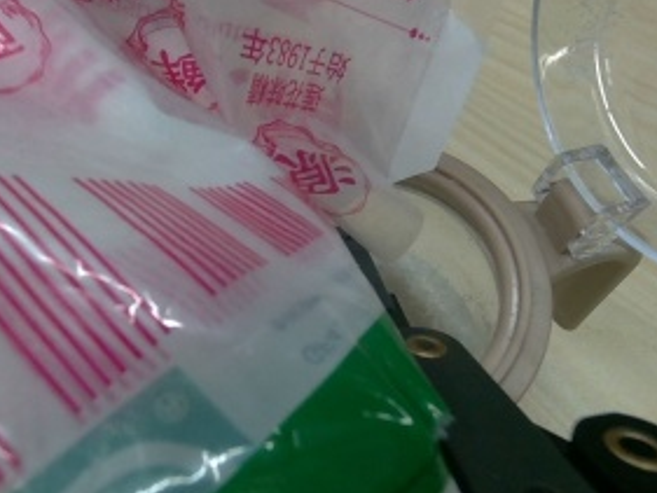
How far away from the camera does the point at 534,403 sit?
0.191 metres

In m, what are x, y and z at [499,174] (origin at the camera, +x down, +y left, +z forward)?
(-0.033, -0.075, 0.237)

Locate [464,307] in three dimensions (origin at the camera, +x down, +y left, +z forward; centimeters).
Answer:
(2.4, -5.2, 20.9)

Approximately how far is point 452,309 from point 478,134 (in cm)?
9.0

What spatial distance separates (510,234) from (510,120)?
0.151 metres

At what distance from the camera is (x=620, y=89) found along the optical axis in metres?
0.257

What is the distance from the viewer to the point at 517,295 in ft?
0.373

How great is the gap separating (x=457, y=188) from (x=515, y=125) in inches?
6.21

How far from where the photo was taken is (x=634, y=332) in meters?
0.202

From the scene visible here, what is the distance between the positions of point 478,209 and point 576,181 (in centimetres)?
2.1

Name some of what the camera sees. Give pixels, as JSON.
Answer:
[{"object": "bag", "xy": [61, 220]}]

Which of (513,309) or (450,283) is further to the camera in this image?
(450,283)

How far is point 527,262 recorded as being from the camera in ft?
0.379

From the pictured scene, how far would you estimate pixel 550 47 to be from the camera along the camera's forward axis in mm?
107

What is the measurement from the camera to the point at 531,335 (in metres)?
0.101

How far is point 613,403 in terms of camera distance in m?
0.190

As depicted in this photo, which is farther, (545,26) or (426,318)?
(426,318)

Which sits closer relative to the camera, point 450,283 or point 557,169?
point 557,169
